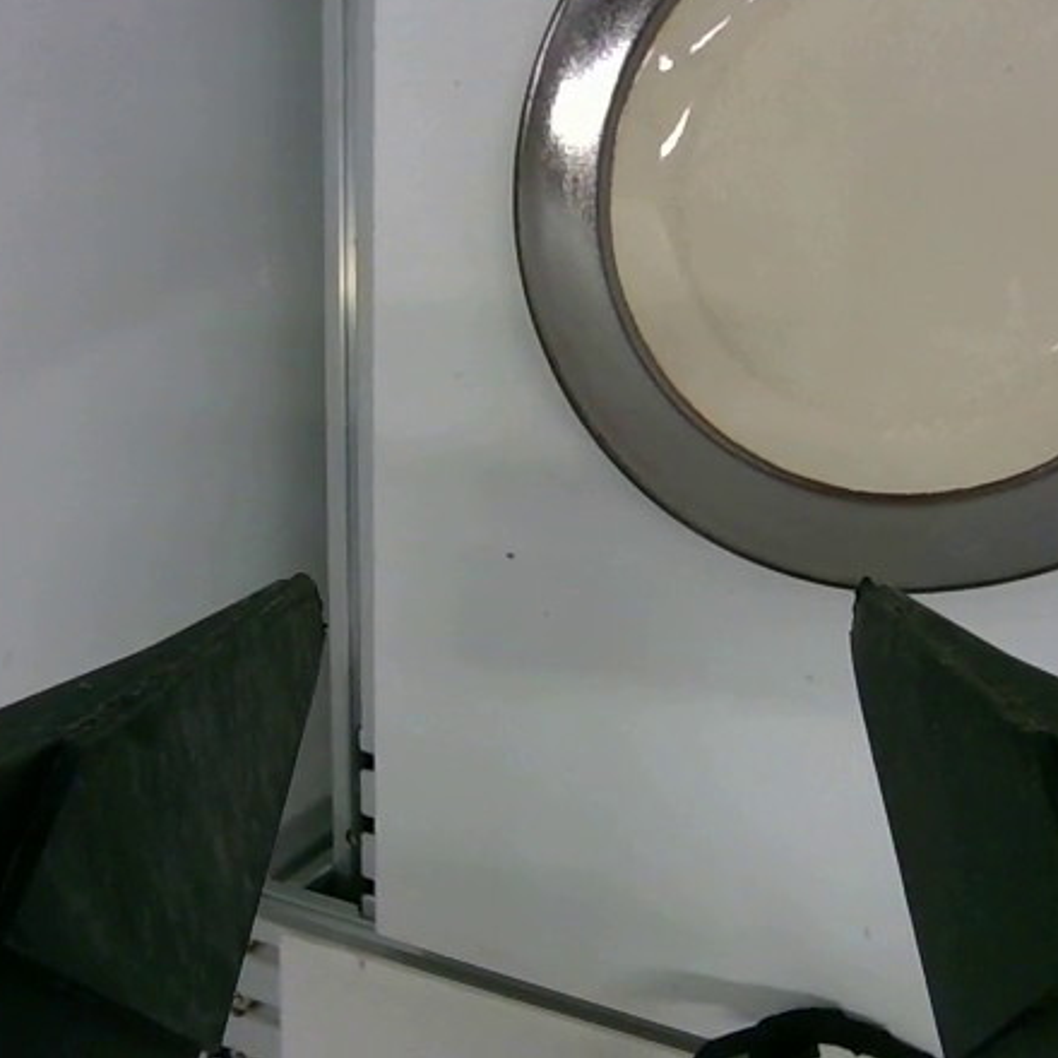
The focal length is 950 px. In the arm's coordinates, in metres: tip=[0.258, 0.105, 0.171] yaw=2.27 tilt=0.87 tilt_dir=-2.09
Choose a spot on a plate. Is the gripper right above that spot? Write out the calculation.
Plate: pixel (946, 229)
Spot straight below the gripper: (777, 514)
Gap right in the picture ≈ 0.045 m
Gap up in the picture ≈ 0.083 m
Picture right, in the arm's axes = (cos(yaw), sin(yaw)) = (cos(2.27), sin(2.27)) = (-0.644, 0.765)
Picture up, in the arm's axes = (-sin(yaw), cos(yaw)) = (-0.765, -0.644)
Move = gap right * picture right + gap up * picture up = 0.045 * (-0.644, 0.765) + 0.083 * (-0.765, -0.644) = (-0.092, -0.019) m
Goal = tip + move = (0.258, 0.105) + (-0.092, -0.019) = (0.166, 0.086) m
Length of the move = sqrt((-0.092)^2 + (-0.019)^2) = 0.094 m
Lined up (within 0.02 m)? 0.094 >= 0.02, so no
